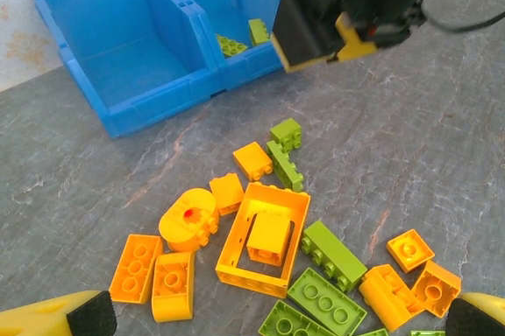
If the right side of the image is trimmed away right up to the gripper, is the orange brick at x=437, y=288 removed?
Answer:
Yes.
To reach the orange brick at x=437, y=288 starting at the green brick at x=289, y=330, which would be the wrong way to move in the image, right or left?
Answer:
Left.
